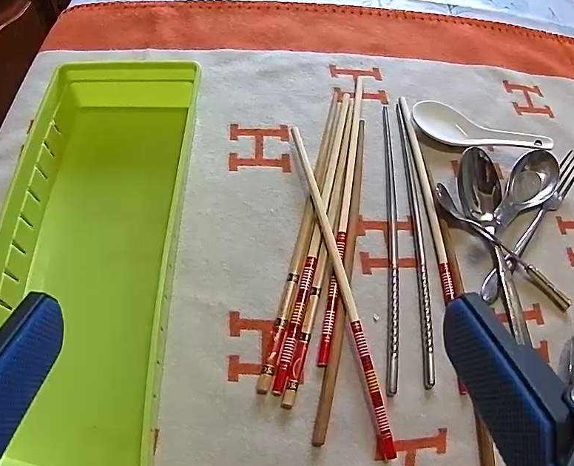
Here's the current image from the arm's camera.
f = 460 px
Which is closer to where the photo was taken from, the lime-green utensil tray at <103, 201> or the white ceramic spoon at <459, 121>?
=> the lime-green utensil tray
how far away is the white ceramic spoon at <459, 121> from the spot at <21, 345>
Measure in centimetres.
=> 35.6 cm
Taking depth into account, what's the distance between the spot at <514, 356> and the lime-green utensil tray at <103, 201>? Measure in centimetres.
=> 28.8 cm
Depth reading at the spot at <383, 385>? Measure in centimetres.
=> 26.9 cm
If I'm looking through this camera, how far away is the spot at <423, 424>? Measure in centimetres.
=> 25.8 cm
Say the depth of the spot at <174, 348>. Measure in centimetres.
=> 27.0 cm
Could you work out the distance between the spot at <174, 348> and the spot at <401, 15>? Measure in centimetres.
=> 38.1 cm
